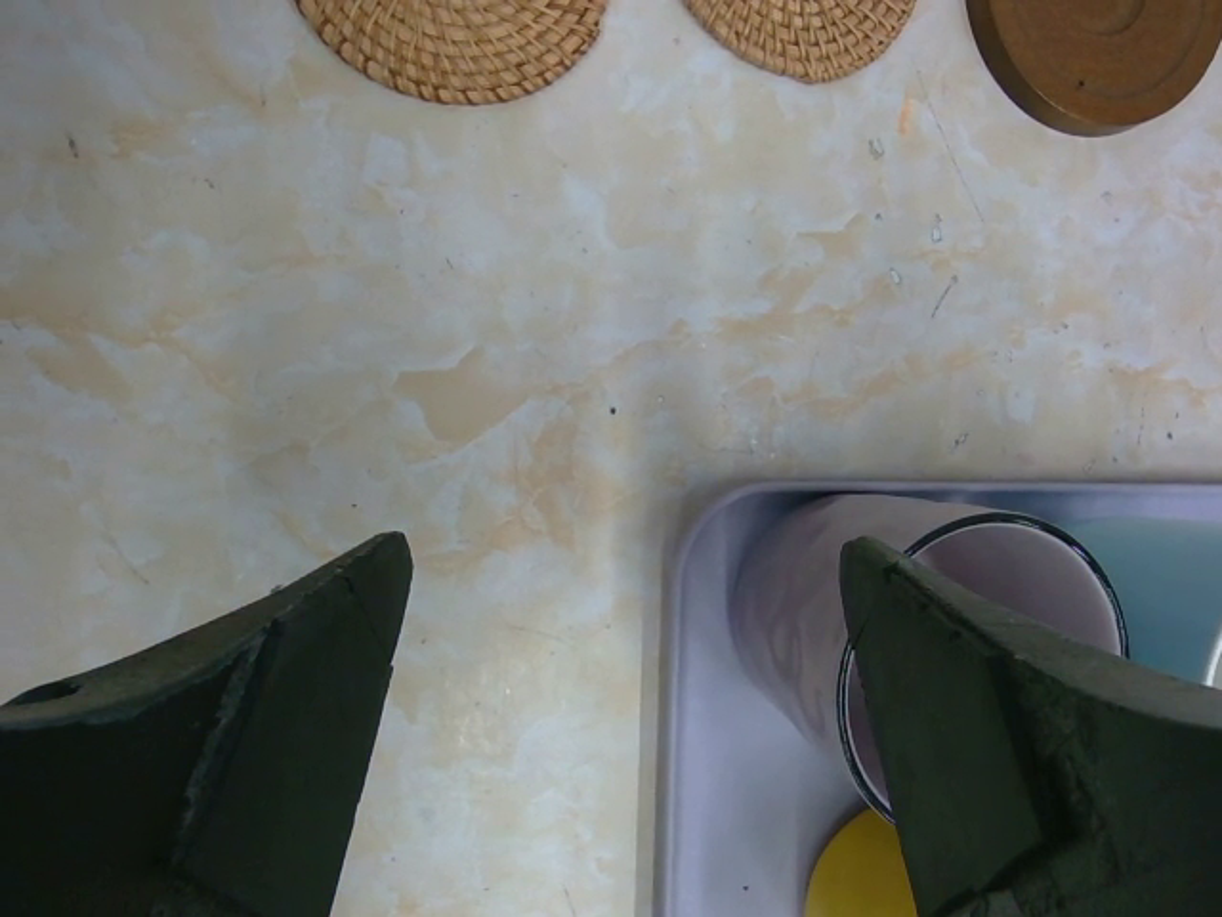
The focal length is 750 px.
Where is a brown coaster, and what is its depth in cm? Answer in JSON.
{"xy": [455, 52], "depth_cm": 23.7}
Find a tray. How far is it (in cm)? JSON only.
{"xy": [753, 801], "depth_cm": 27.5}
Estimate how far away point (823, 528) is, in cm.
23.2
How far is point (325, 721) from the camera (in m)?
0.11
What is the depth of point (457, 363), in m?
0.25
